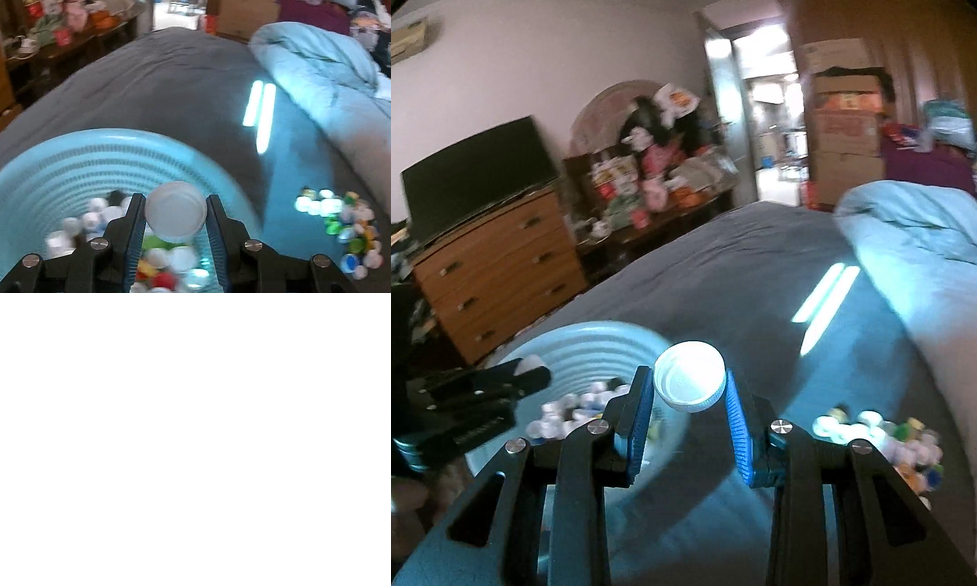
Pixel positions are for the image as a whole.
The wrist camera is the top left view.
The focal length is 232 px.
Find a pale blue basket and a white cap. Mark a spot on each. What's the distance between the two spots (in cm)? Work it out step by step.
Pale blue basket: at (35, 182), depth ~ 29.4 cm
White cap: at (176, 217), depth ~ 11.1 cm
Gap across the image ~ 20.8 cm
Depth gap = 29.4 - 11.1 = 18.3 cm
Total distance = sqrt(gap across the image**2 + depth gap**2) = sqrt(20.8**2 + 18.3**2) = 27.7 cm
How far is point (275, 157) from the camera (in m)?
0.515
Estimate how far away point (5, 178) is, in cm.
25.2
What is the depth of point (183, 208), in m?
0.113
